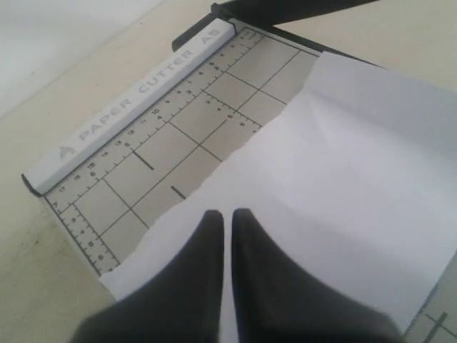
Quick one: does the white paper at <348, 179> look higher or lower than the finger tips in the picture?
Higher.
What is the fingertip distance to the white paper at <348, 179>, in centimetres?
Roughly 7.3 centimeters.
